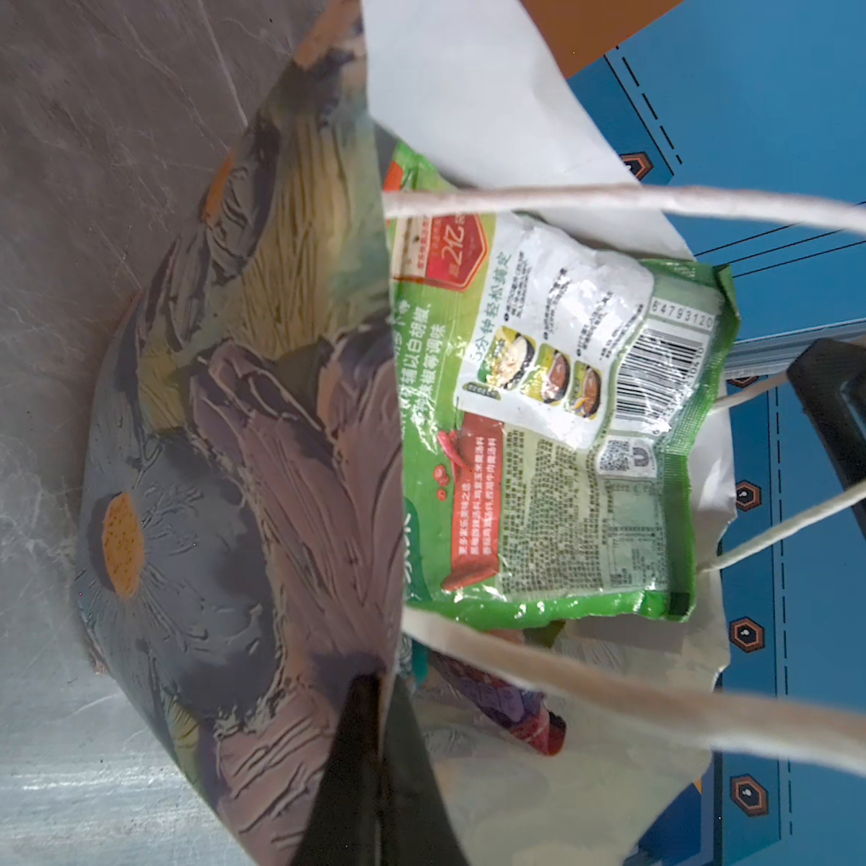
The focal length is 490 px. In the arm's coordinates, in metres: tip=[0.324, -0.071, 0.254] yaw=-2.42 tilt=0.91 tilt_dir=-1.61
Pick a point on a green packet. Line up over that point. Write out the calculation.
Green packet: pixel (561, 347)
Where the gripper would land: (102, 569)
Gap right in the image ≈ 0.073 m
Gap up in the image ≈ 0.082 m
Image right, in the arm's axes = (cos(yaw), sin(yaw)) = (cos(-2.42), sin(-2.42)) = (-0.751, -0.661)
Image up, in the arm's axes = (-sin(yaw), cos(yaw)) = (0.661, -0.751)
Move = gap right * image right + gap up * image up = 0.073 * (-0.751, -0.661) + 0.082 * (0.661, -0.751) = (-0.001, -0.110) m
Goal = tip + move = (0.324, -0.071) + (-0.001, -0.110) = (0.323, -0.181) m
Distance to move = sqrt((-0.001)^2 + (-0.110)^2) = 0.110 m
Lined up to begin with (within 0.02 m)? 0.110 >= 0.02, so no
